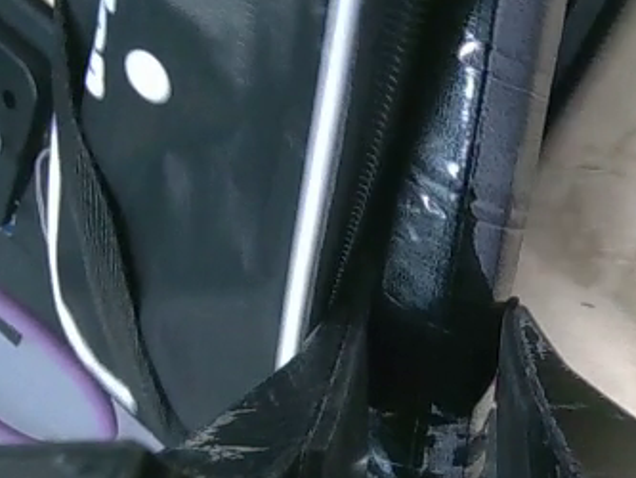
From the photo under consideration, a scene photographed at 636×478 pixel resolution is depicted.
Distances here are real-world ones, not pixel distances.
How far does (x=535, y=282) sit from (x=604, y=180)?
0.033 meters

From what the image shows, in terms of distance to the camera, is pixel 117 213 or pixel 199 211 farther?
pixel 117 213

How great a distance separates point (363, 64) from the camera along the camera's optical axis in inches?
4.66

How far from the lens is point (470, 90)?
11.5 cm

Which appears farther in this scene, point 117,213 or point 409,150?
point 117,213

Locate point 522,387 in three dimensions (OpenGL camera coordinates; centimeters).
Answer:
(2.7, -2.0, -9.7)

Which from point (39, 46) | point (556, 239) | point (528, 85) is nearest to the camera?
point (528, 85)

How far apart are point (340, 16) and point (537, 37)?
0.031 m

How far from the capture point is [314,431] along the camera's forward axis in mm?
86

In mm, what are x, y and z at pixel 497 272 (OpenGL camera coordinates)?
(31, -6, -126)

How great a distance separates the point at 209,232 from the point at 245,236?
0.012 metres

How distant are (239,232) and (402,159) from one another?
0.045 meters

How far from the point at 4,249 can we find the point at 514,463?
0.244m

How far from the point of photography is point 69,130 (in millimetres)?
185

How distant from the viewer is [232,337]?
16.8 centimetres

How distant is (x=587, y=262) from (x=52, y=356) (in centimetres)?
20.8

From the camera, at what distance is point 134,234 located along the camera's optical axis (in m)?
0.183

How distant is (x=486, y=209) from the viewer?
12.1 centimetres

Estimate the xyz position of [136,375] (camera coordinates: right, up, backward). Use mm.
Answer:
(-45, -35, -201)

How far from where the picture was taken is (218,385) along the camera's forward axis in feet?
0.581

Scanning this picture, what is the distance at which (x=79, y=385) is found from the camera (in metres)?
0.298

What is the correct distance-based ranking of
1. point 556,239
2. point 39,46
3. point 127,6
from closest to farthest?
point 127,6 → point 556,239 → point 39,46

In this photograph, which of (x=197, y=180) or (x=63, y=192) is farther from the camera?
(x=63, y=192)
